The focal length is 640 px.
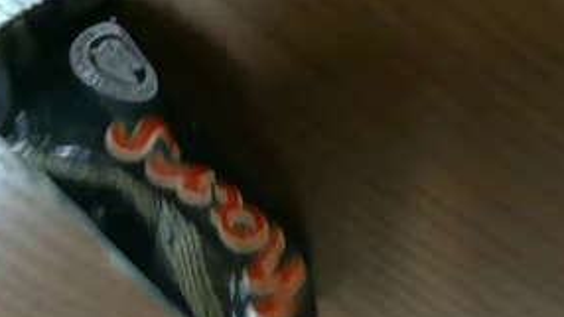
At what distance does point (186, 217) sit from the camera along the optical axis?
4.11 inches

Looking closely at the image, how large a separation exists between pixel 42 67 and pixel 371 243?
0.244 ft

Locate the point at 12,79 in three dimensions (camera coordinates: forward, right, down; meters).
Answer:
(0.095, -0.042, -0.012)

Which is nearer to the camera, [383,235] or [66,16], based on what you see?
[66,16]

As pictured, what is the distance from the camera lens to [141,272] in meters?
0.121

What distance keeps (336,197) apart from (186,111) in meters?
0.035

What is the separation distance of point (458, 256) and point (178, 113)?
0.215ft

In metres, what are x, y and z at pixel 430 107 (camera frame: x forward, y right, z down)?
(0.123, 0.028, -0.010)

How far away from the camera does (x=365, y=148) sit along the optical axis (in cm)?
12.6

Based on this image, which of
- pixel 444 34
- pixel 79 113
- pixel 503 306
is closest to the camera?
pixel 79 113

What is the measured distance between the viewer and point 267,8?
0.115 metres

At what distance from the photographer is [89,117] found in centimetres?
9.7

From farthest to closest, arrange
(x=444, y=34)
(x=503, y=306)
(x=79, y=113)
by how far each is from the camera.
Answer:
(x=503, y=306)
(x=444, y=34)
(x=79, y=113)

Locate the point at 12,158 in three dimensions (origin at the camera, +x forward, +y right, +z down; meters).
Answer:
(0.127, -0.056, 0.000)

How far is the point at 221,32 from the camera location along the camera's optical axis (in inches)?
4.61

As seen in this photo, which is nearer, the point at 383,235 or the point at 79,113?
the point at 79,113

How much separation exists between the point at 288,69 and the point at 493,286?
0.064 meters

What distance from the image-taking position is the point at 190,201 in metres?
0.103

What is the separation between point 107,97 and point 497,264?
87mm

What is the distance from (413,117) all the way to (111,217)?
5.9 centimetres

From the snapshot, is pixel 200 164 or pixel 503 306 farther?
pixel 503 306

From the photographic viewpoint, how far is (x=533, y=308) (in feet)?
0.463

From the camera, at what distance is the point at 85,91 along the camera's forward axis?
98 millimetres
